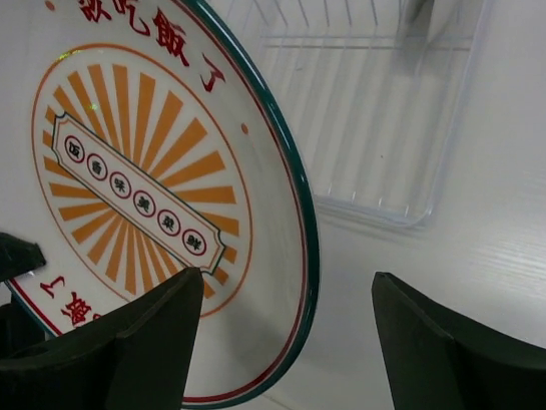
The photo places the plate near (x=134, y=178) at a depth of 17 cm.
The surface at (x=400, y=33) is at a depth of 46 cm.
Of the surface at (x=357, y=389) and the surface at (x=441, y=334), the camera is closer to the surface at (x=441, y=334).
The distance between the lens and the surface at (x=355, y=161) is 45 cm.
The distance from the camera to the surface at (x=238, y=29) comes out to 59 cm.
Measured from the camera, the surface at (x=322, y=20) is 52 cm away.
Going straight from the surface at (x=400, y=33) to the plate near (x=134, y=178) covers 40 cm.
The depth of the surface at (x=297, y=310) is 13 cm.
